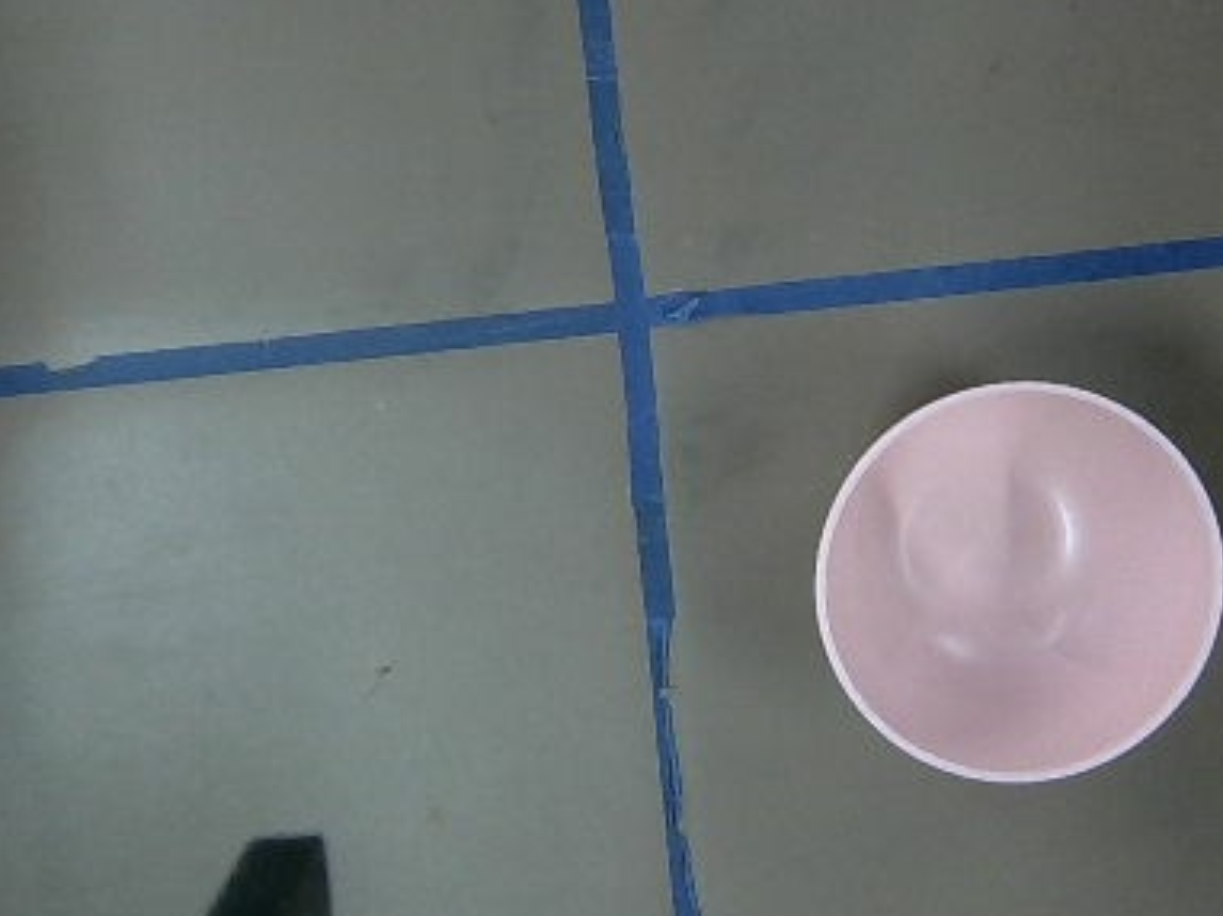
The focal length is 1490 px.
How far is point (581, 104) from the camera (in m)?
0.474
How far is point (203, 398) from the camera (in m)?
0.483
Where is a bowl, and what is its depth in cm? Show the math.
Position in the image: (1022, 555)
Opposite edges: (1021, 382), (1021, 779)
Span in the image = 779 - 382 = 397 px
Physical span ≈ 12.1 cm
Distance from the camera = focal length * physical span / span in the image = 1490 * 12.1 / 397 = 45.4 cm
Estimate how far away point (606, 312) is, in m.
0.481
